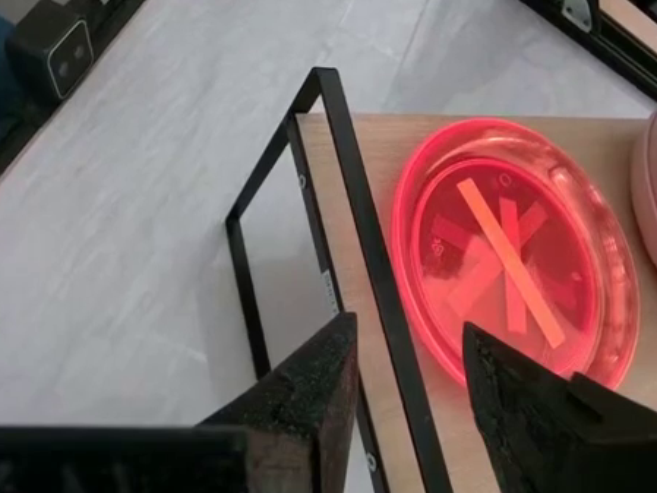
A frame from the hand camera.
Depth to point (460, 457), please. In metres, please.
0.200

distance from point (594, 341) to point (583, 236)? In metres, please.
0.063

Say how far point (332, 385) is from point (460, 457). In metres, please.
0.156

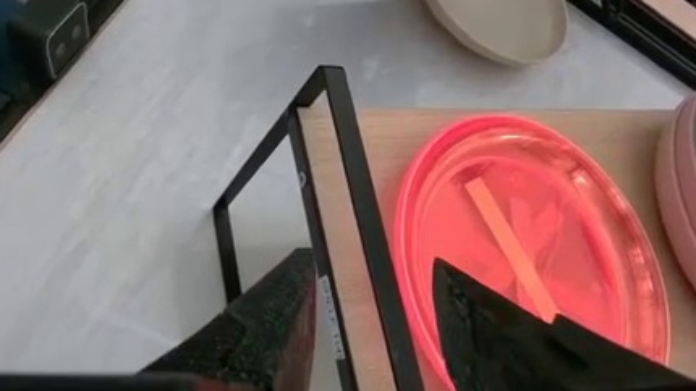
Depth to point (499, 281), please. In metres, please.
0.249

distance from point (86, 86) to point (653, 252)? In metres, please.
0.361

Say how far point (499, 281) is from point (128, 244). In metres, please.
0.222

